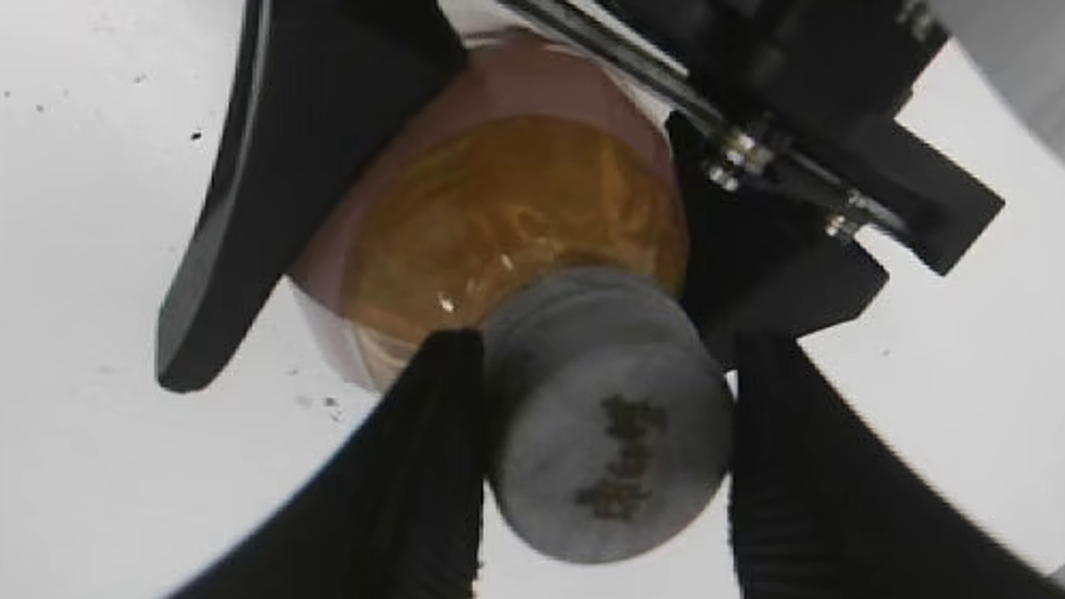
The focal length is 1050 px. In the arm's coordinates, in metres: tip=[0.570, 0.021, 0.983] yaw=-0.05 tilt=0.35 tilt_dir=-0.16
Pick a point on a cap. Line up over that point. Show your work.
Cap: at (608, 443)
Spot straight below the gripper: (613, 420)
Offset right in the picture ≈ -0.004 m
Offset up in the picture ≈ 0.007 m (measured parallel to the ground, though from here the point appears below the landing spot)
Picture right, in the arm's axes = (cos(yaw), sin(yaw)) = (cos(-0.05), sin(-0.05)) = (0.999, -0.050)
Picture up, in the arm's axes = (-sin(yaw), cos(yaw)) = (0.050, 0.999)
Move = offset right × picture right + offset up × picture up = -0.004 × (0.999, -0.050) + 0.007 × (0.050, 0.999) = (-0.004, 0.007) m
Target = tip + move = (0.570, 0.021) + (-0.004, 0.007) = (0.566, 0.028) m
Length of the move = √((-0.004)² + 0.007²) = 0.008 m
Already lined up (within 0.02 m)? 0.008 < 0.02, so yes
